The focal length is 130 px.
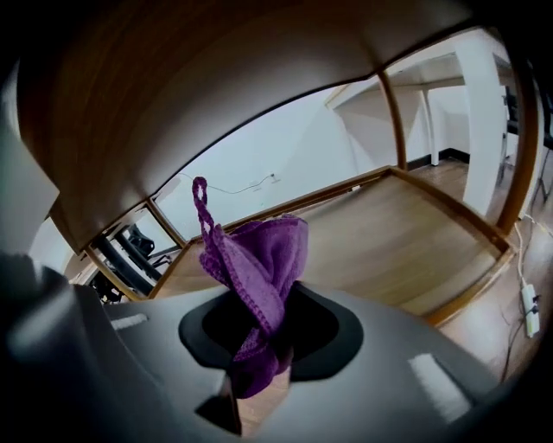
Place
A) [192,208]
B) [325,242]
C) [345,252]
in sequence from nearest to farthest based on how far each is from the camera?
[345,252]
[325,242]
[192,208]

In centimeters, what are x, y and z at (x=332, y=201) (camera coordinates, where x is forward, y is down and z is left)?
(27.0, -3.8, -12.1)

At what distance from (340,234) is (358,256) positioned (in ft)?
0.157

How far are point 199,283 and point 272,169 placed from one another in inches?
37.19

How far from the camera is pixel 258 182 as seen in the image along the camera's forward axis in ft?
3.541

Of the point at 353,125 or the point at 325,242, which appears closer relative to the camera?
the point at 325,242

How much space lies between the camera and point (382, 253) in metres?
0.126

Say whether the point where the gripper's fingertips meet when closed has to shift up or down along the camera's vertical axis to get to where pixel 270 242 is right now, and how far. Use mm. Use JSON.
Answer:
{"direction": "up", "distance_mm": 35}

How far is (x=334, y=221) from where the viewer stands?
0.216 metres

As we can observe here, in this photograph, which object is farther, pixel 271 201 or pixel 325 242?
pixel 271 201

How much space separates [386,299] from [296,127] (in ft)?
3.301

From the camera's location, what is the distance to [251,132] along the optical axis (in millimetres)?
857

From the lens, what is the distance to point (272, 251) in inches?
3.72

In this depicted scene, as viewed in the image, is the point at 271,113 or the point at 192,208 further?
the point at 192,208

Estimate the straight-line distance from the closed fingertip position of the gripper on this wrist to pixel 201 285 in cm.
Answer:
19.8

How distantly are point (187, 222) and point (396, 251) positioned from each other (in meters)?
1.901

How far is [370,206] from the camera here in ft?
0.651

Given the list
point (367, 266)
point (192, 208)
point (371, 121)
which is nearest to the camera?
point (367, 266)

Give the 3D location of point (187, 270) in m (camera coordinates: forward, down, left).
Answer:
(0.287, 0.134, 0.233)

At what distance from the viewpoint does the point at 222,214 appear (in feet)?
4.371

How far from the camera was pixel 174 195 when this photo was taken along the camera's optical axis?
1.270m

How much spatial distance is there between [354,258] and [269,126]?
0.988m

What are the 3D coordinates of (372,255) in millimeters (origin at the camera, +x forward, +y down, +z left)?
(132, 44, -116)

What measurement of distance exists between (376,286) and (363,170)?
1050 mm

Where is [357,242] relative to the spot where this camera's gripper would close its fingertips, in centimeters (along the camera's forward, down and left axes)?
(5.2, -2.1, -11.7)

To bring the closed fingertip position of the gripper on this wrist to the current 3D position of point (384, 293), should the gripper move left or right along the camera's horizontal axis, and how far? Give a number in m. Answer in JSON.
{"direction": "right", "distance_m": 0.112}

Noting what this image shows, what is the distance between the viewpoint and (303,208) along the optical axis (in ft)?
0.974
